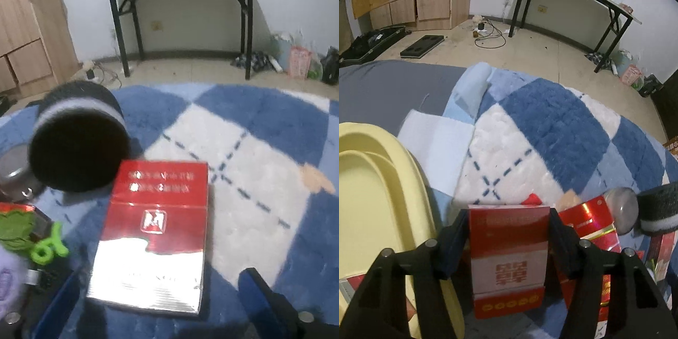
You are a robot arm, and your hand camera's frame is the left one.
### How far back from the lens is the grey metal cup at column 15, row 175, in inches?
Somewhere near 6.6 inches.

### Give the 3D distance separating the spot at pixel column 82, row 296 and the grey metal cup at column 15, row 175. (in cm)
The distance is about 11.9 centimeters.

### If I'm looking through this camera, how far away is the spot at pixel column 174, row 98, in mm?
Roughly 255 millimeters.

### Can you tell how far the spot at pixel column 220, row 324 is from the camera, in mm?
It's roughly 108 millimeters from the lens.

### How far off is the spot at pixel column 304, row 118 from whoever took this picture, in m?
Estimated at 0.214 meters.

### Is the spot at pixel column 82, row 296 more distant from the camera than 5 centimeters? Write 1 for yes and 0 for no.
1

